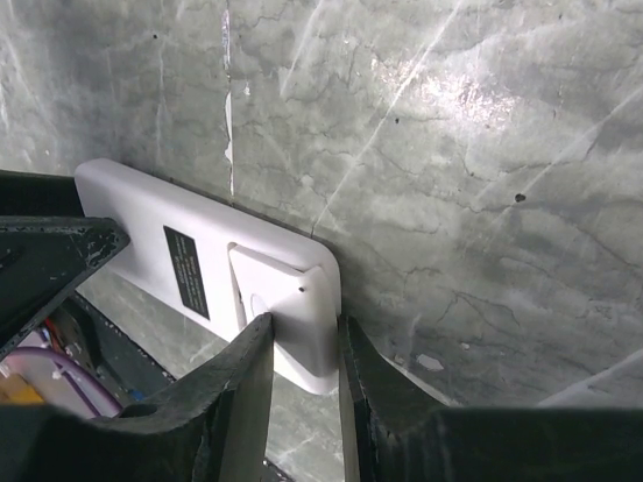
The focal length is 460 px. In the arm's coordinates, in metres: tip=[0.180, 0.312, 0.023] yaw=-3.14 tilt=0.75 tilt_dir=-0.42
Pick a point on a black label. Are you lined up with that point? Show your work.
Black label: at (181, 246)
Spot straight below the gripper: (306, 324)
Offset right in the image ≈ -0.051 m
Offset up in the image ≈ 0.014 m
Image right, in the arm's axes = (cos(yaw), sin(yaw)) = (cos(-3.14), sin(-3.14)) = (-1.000, -0.002)
Image up, in the arm's axes = (-sin(yaw), cos(yaw)) = (0.002, -1.000)
Move = offset right × image right + offset up × image up = -0.051 × (-1.000, -0.002) + 0.014 × (0.002, -1.000) = (0.051, -0.014) m
Goal = tip + move = (0.180, 0.312) + (0.051, -0.014) = (0.231, 0.298) m
Length of the move = √(0.051² + (-0.014)²) = 0.053 m
Lined up (within 0.02 m)? 0.053 ≥ 0.02, so no
